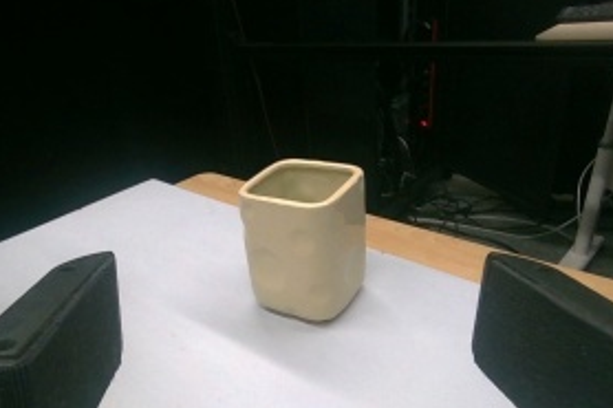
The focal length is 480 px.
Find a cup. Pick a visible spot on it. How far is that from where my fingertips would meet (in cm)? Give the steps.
Where the fingertips would meet: pixel (284, 276), depth ≈ 11.2 cm
Cup: pixel (305, 239), depth ≈ 34.3 cm
Ahead = object depth - fingertip depth = 34.3 - 11.2 = 23.1 cm
Right of the fingertips ≈ 3.3 cm
Down from the fingertips ≈ -1.3 cm
Distance = √(ahead² + right² + down²) = √(23.1² + 3.3² + (-1.3)²) = 23.4 cm
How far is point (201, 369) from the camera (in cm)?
35.9
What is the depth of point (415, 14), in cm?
183.8
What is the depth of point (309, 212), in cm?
33.2
